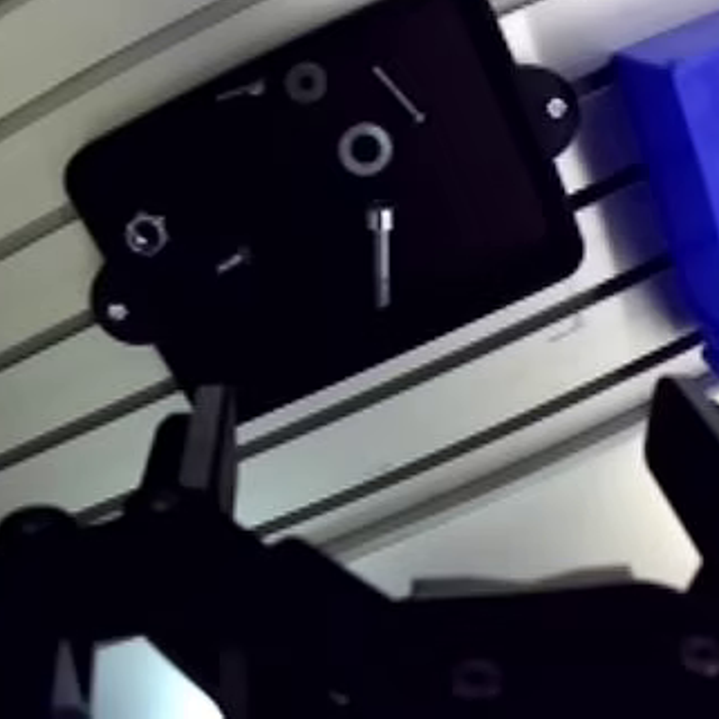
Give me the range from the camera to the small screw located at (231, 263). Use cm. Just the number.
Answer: 38.9
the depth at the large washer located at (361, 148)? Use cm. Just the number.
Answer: 37.6
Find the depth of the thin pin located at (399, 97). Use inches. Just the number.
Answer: 14.4
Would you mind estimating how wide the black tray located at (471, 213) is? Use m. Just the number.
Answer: 0.150
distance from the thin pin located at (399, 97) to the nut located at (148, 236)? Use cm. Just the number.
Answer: 12.8
